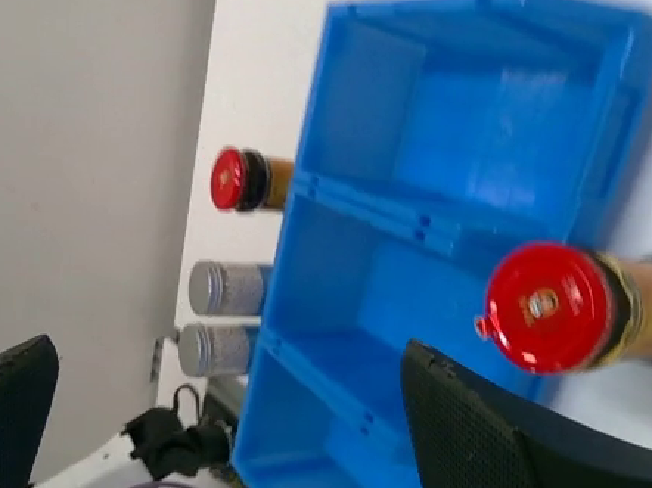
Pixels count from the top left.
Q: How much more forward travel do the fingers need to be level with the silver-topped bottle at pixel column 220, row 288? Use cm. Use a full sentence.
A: The approach-axis offset between the TCP and the silver-topped bottle at pixel column 220, row 288 is 28.7 cm.
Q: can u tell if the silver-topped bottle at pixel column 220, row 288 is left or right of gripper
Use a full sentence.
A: With respect to the fingers, the silver-topped bottle at pixel column 220, row 288 is located on the left.
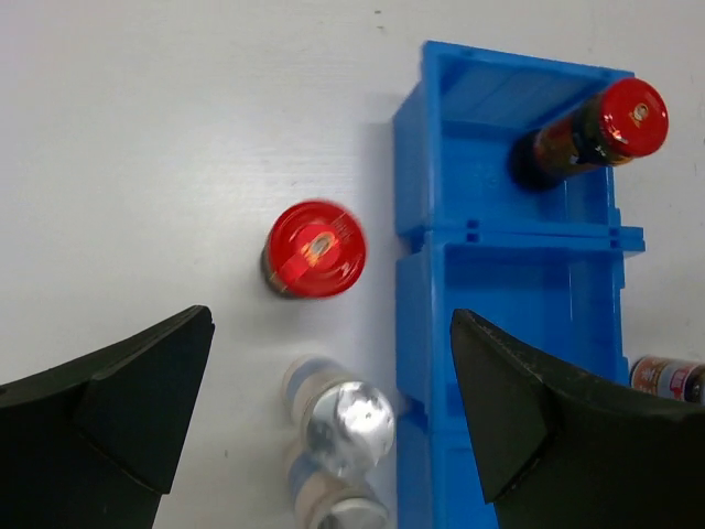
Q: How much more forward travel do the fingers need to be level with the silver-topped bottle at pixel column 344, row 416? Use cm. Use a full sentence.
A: The approach-axis offset between the TCP and the silver-topped bottle at pixel column 344, row 416 is 1.6 cm.
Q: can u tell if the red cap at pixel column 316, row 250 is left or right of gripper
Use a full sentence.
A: With respect to the fingers, the red cap at pixel column 316, row 250 is located on the left.
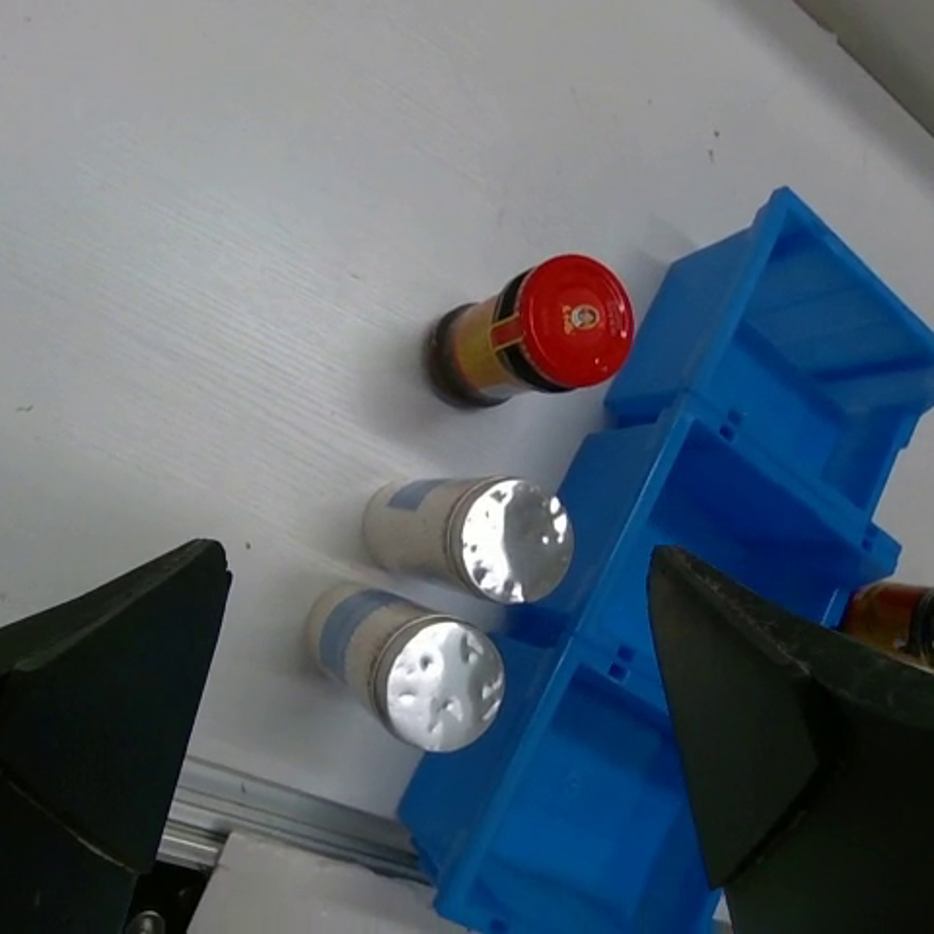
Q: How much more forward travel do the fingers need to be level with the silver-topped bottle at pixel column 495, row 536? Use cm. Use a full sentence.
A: The approach-axis offset between the TCP and the silver-topped bottle at pixel column 495, row 536 is 11.3 cm.
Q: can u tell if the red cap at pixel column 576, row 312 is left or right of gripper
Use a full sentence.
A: With respect to the fingers, the red cap at pixel column 576, row 312 is located on the right.
